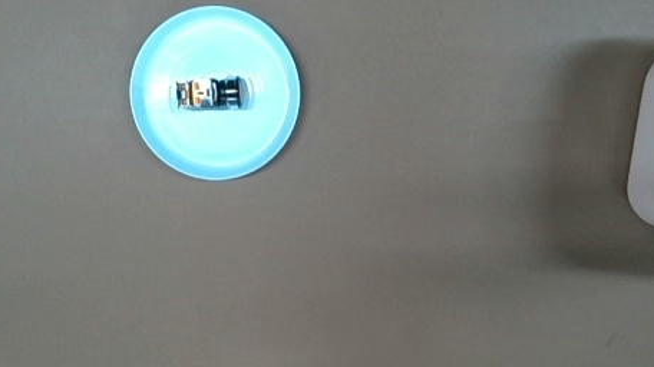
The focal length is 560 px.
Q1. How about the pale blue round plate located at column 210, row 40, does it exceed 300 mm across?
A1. No.

